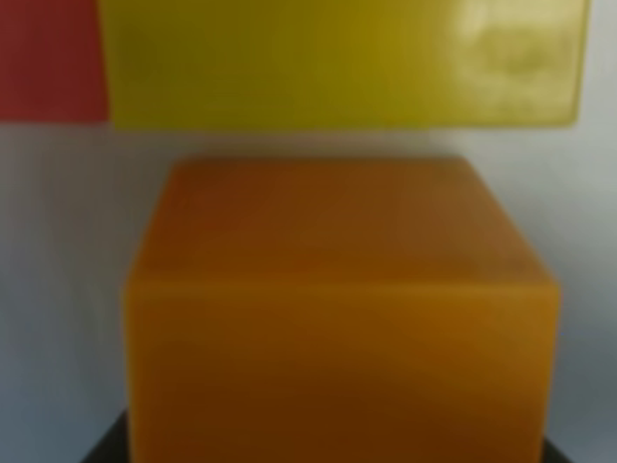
Query: between point (407, 183) and the orange cube at (337, 348) which is further from camera
Reply in plain English.
Result: point (407, 183)
Query: Tell me how far into the scene the yellow cube at (337, 2) sits, measured from the camera. Reply in plain English.
Result: It's 2.8 inches away.
Query: Estimate the distance between the camera and point (464, 336). Reply in plain English.
Result: The camera is 3.1 inches from point (464, 336).
Query: Which is farther from the spot the photo was taken from, point (593, 58) or point (163, 82)? Reply in plain English.
Result: Point (593, 58) lies farther out.
